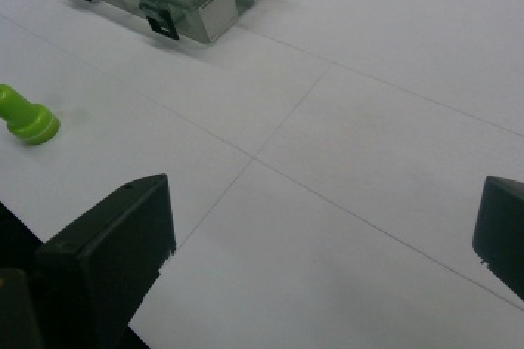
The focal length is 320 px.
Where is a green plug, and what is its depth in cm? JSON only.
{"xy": [31, 122], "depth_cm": 21.0}
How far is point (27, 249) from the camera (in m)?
0.186
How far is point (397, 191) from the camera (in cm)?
17.6
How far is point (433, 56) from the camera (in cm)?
22.1
